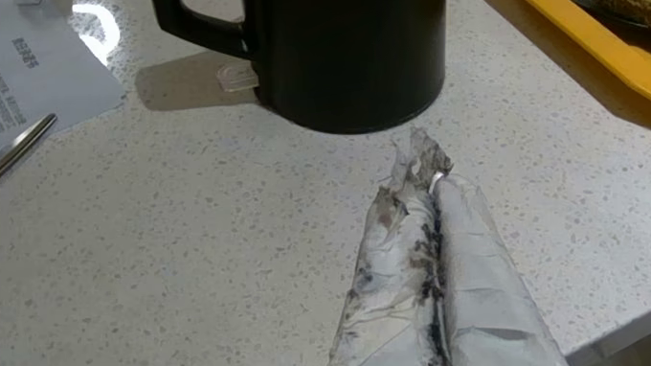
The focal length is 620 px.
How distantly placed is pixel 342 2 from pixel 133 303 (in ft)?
0.657

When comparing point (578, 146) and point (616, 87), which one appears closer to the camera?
point (578, 146)

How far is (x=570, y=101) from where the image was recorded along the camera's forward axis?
16.89 inches

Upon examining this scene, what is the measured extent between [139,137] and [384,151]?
0.163m

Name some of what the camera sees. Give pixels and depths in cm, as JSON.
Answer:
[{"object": "kettle", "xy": [340, 3], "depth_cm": 35.9}]

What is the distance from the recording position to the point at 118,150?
42.0 cm

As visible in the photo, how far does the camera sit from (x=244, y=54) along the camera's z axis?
409mm

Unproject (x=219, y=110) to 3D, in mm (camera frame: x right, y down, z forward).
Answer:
(-72, -49, 443)

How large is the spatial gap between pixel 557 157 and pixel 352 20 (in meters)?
0.155

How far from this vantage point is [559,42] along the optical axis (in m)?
0.478

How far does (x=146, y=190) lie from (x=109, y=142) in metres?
0.056

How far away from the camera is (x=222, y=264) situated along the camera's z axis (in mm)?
351

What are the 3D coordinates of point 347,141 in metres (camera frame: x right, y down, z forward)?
(0.014, -0.027, 0.414)

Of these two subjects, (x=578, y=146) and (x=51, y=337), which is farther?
(x=578, y=146)

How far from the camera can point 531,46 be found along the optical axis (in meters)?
0.476

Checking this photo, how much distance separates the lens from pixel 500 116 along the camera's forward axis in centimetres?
42.2

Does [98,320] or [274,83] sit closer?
[98,320]

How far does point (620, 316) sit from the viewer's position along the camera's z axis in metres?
0.310
